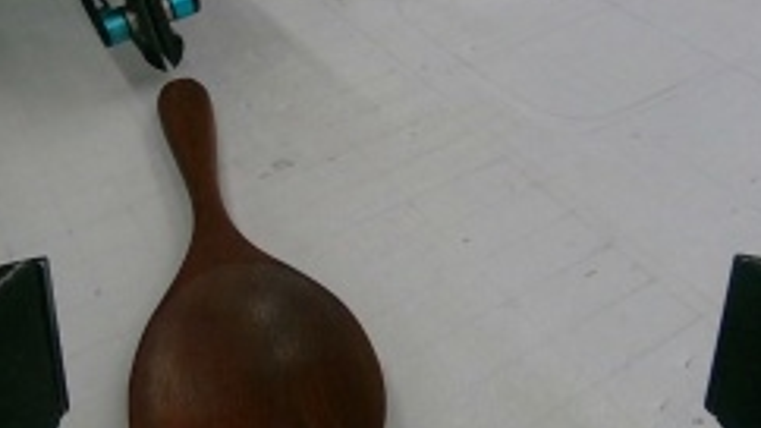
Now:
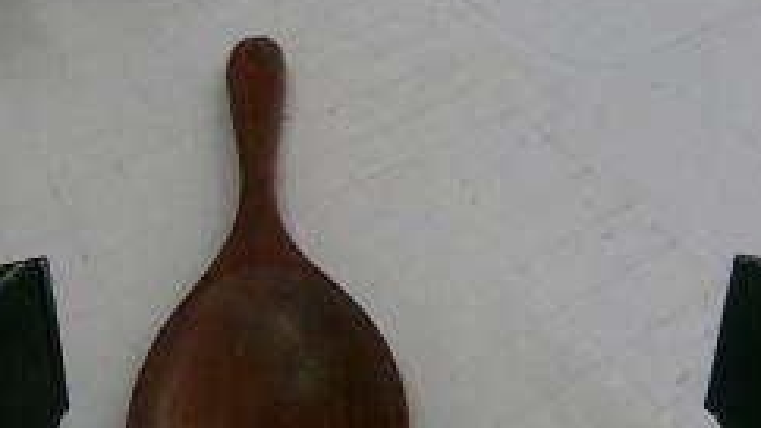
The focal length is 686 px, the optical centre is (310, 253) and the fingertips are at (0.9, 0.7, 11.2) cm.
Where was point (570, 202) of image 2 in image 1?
[556, 243]
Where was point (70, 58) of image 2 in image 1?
[85, 109]
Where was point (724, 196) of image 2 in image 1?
[701, 237]
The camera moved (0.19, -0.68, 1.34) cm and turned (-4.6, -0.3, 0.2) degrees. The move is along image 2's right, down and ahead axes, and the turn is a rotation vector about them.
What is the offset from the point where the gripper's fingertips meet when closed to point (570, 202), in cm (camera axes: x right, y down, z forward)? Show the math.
Match in image 1: (556, 243)
Lens distortion: small, but the parallax is too slight for a reliable depth
Depth ≈ 23.3 cm
Right of the camera = (x - centre x) · depth / focal length = (570 - 310) · 23.3 / 686 = 8.8 cm
Down from the camera = (y - centre y) · depth / focal length = (202 - 253) · 23.3 / 686 = -1.7 cm
From the fingertips = (right, down, depth) - fingertips = (8.8, -1.7, 23.3) - (0.9, 0.7, 11.2) = (7.9, -2.4, 12.1) cm
Between the fingers? no
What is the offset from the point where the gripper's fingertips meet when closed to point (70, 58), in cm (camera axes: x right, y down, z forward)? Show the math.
Match in image 1: (85, 109)
Lens distortion: small
With the camera's turn undone = (85, 109) rotated by (4.6, 0.3, -0.2) degrees = (84, 51)
Shift in x = 84 - 70 = 14 px
Pixels from centre = 84 - 310 = -226 px
Depth = (focal length · move right - pixels from centre · move ahead) / shift = (686 · 0.19 - (-226) · 1.34) / 14 = (130.34 - (-302.84)) / 14 = 433.18 / 14 = 30.9 cm
Right of the camera = (x - centre x) · depth / focal length = (70 - 310) · 30.9 / 686 = -10.8 cm
Down from the camera = (y - centre y) · depth / focal length = (58 - 253) · 30.9 / 686 = -8.8 cm
From the fingertips = (right, down, depth) - fingertips = (-10.8, -8.8, 30.9) - (0.9, 0.7, 11.2) = (-11.7, -9.5, 19.7) cm
Between the fingers? no
